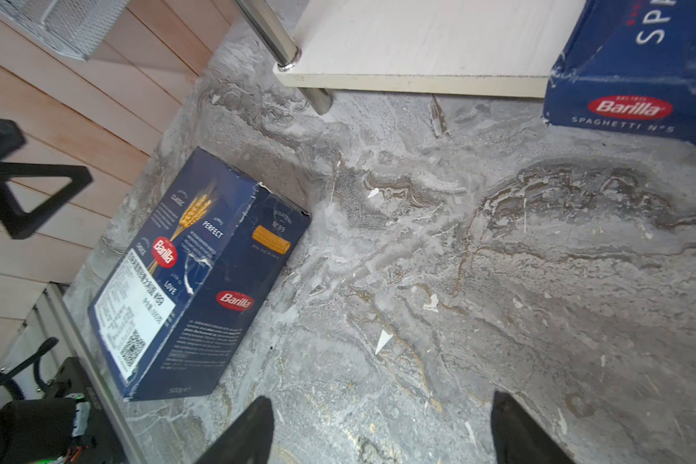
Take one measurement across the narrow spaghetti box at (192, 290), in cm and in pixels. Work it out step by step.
Actual size ≈ 14.8 cm
Edges: (125, 252), (250, 324)
Size in pixels = √((250 - 125)² + (324 - 252)²) = 144 px
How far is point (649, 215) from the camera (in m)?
0.18
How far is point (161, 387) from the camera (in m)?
0.24
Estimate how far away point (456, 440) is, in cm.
18.8
